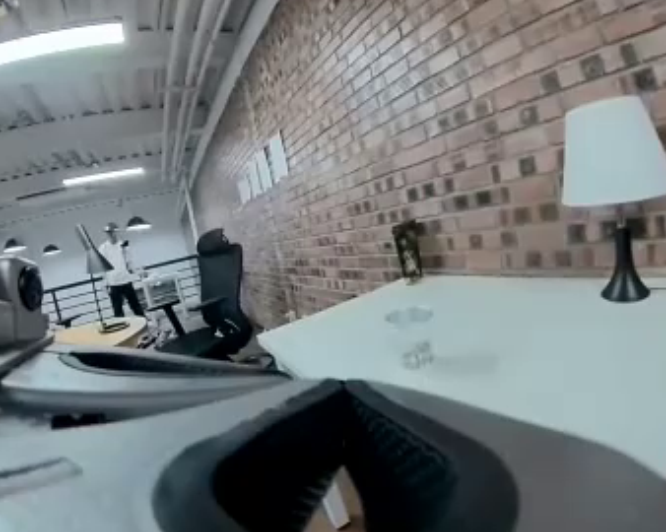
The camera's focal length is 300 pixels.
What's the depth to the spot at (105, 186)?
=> About 4101 millimeters
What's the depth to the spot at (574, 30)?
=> About 420 millimeters
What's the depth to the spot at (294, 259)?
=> About 1979 millimeters
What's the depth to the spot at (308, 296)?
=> About 1940 millimeters
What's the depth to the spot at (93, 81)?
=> About 2309 millimeters
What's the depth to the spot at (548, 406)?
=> About 293 millimeters
